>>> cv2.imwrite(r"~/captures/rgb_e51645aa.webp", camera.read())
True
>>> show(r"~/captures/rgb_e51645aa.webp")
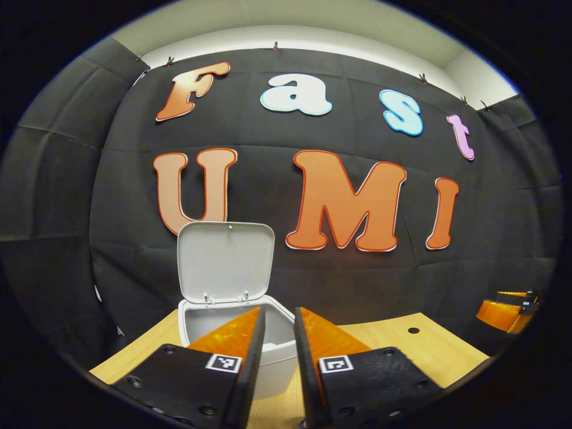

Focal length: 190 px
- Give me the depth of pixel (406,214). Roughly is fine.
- 559 millimetres
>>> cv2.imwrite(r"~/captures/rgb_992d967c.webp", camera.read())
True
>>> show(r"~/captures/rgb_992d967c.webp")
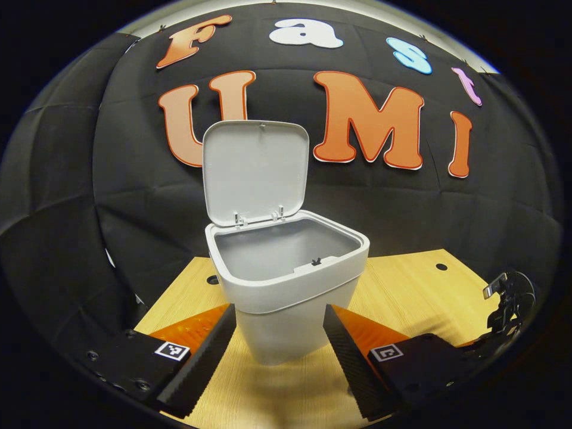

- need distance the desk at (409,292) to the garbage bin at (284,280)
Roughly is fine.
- 547 millimetres
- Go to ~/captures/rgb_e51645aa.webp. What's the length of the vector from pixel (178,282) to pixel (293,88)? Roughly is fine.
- 914 millimetres
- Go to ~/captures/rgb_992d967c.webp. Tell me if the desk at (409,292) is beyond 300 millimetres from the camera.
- Yep
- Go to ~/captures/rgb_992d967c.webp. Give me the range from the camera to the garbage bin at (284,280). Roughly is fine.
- 186 millimetres
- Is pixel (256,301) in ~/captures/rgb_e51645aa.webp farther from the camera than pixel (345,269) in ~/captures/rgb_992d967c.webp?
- Yep
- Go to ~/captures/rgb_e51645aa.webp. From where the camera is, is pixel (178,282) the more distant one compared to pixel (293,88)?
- Yep
